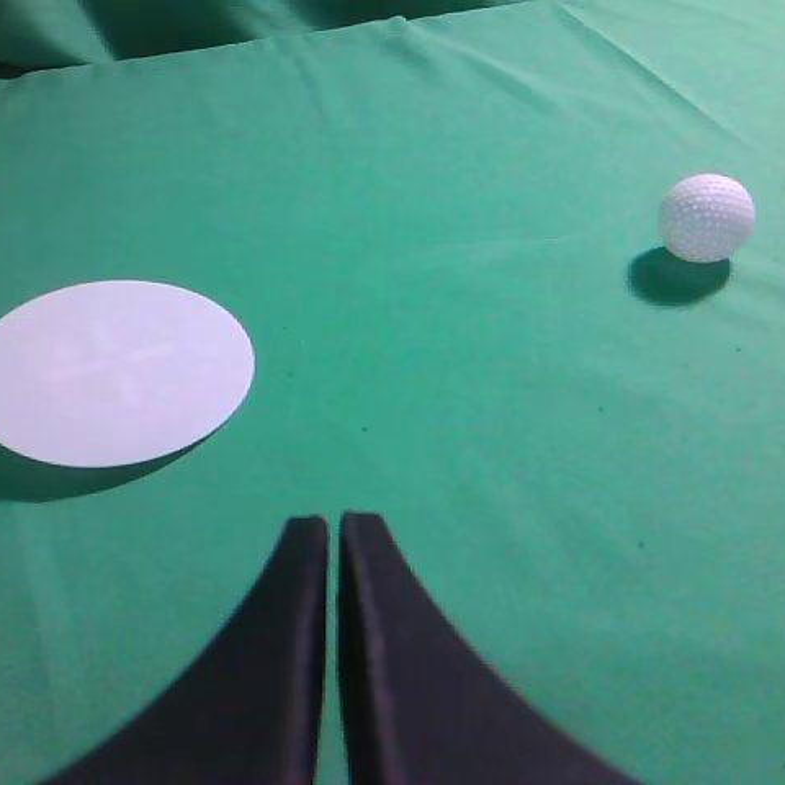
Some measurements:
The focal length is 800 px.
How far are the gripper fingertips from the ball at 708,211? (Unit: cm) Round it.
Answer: Measured from the fingertips, the ball at 708,211 is 30 centimetres away.
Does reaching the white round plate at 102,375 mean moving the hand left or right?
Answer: In this image, the white round plate at 102,375 sits on the gripper's left.
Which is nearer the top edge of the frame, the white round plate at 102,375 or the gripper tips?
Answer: The white round plate at 102,375 is closer to the top edge than the gripper tips.
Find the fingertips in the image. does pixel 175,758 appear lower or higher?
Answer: In the image, pixel 175,758 appears lower than the fingertips.
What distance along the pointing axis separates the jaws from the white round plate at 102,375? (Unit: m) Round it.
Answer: Looking down the gripper's axis, the fingertips are behind the white round plate at 102,375 by 0.22 metres.
